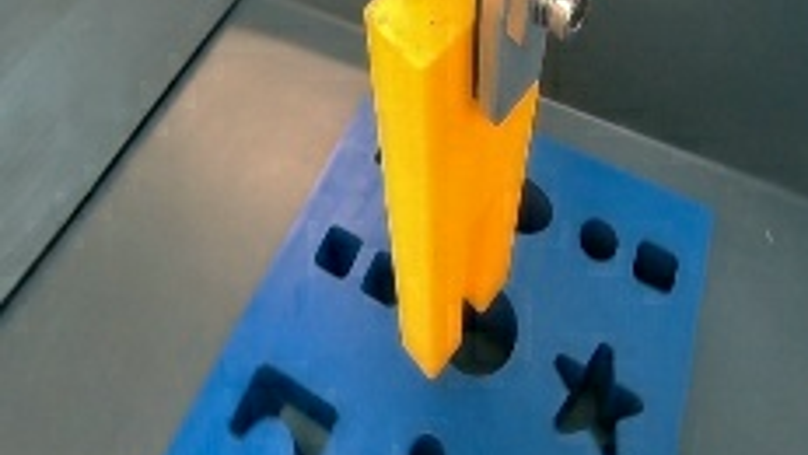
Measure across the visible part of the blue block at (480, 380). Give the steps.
Physical size ≈ 23.4 cm
Endpoints: (235, 336), (678, 417)
Size in pixels = √((678 − 235)² + (417 − 336)²) = 450 px
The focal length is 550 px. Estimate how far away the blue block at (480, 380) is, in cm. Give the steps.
Distance from the camera = focal length × physical size ÷ size in pixels = 550 × 23.4 ÷ 450 = 28.6 cm
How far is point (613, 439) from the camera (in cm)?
27.1
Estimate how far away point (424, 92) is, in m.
0.135
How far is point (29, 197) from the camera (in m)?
0.382
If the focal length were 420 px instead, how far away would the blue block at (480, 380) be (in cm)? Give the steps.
Distance from the camera = focal length × physical size ÷ size in pixels = 420 × 23.4 ÷ 450 = 21.8 cm
